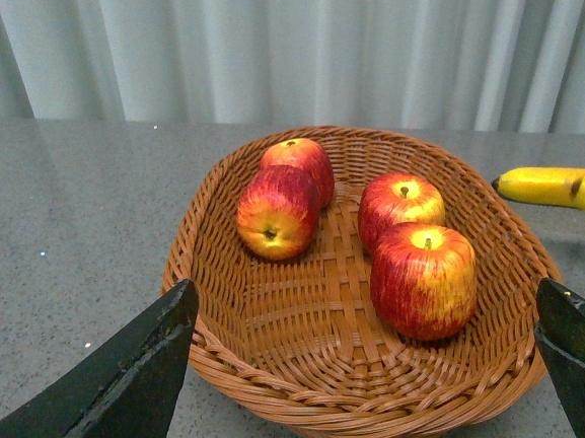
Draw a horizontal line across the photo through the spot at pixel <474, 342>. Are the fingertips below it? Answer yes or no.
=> no
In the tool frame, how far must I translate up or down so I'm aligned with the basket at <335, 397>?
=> down by 3.1 inches
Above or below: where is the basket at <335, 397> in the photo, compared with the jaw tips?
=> below
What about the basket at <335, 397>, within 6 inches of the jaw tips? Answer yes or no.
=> yes
